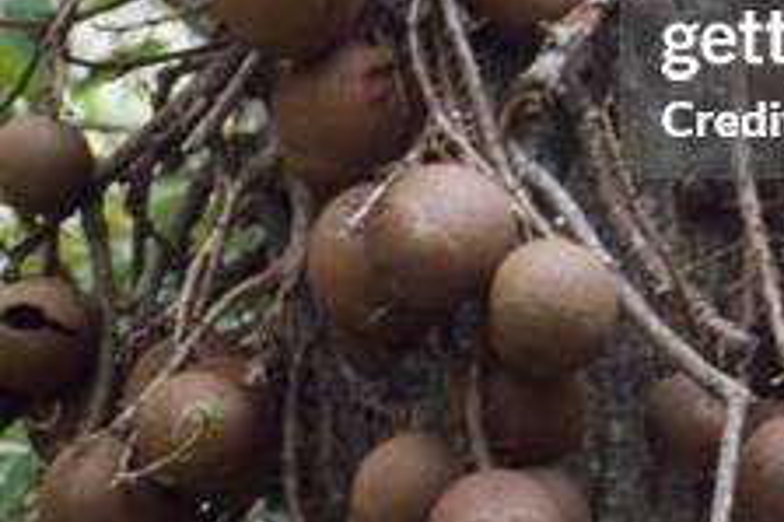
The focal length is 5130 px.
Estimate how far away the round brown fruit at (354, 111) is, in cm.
544.5
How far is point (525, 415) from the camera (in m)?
5.351
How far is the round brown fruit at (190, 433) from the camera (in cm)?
554.2
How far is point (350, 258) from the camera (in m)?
5.359
